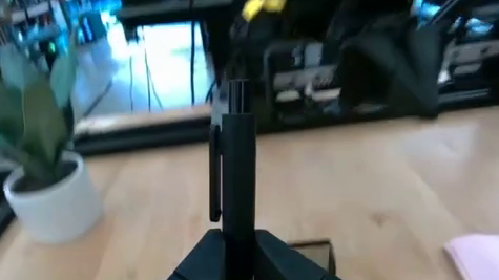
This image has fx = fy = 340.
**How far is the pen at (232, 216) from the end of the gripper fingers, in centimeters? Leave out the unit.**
1.5

